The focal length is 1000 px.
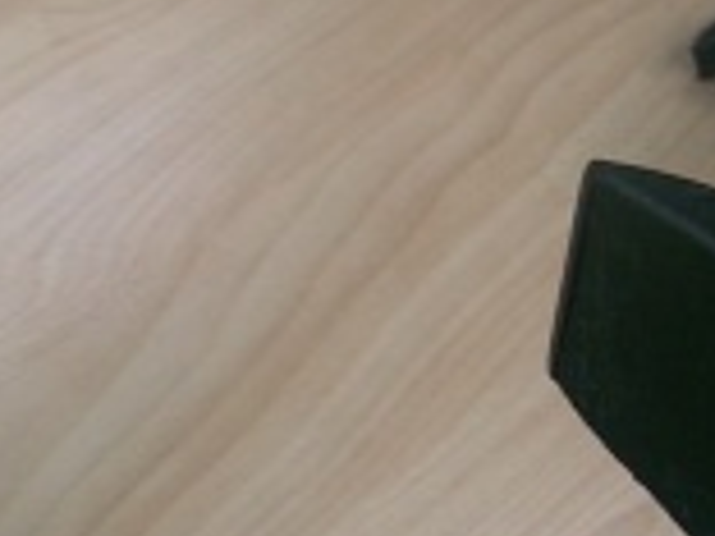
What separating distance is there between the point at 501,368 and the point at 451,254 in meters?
0.039

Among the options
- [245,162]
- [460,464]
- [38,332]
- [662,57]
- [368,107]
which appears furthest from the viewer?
[662,57]

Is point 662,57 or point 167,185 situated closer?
point 167,185

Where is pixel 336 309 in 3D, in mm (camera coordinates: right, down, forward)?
(-7, 12, 301)

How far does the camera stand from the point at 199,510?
26.1cm

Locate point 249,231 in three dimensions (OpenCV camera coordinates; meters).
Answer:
(-0.033, -0.011, 0.304)

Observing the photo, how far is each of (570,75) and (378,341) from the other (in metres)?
0.135

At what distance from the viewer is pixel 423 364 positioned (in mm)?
304

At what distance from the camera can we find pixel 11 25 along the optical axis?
0.308 metres

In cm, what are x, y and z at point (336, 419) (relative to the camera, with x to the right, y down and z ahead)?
(-0.7, 4.2, 28.6)

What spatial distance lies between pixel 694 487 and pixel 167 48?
26.2cm

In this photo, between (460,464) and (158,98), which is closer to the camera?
(460,464)

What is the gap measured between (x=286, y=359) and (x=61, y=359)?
64 mm

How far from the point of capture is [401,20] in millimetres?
363

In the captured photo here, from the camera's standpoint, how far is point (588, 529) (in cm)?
29.8

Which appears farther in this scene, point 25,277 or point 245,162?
point 245,162

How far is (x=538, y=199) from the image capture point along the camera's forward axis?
1.135 feet

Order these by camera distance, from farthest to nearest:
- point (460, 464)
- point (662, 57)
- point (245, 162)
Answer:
point (662, 57) → point (245, 162) → point (460, 464)

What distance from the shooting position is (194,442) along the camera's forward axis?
268 mm

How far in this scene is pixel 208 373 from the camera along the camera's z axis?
27.8 centimetres

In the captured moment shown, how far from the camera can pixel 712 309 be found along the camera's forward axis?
0.300 feet

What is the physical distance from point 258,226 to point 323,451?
0.231ft

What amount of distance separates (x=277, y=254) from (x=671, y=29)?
19.1 centimetres
